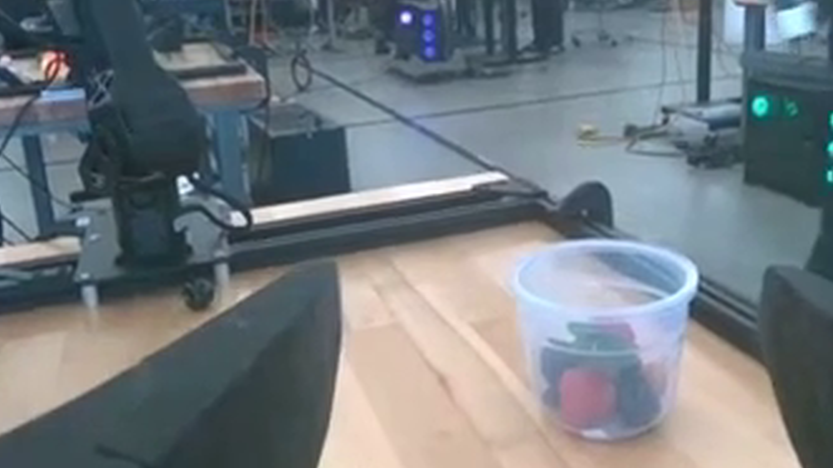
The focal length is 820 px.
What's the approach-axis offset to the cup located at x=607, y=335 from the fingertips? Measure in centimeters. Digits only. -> 26.8
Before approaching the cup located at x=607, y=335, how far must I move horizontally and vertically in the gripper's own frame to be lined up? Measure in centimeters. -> 5.9 to the right / 16.8 down
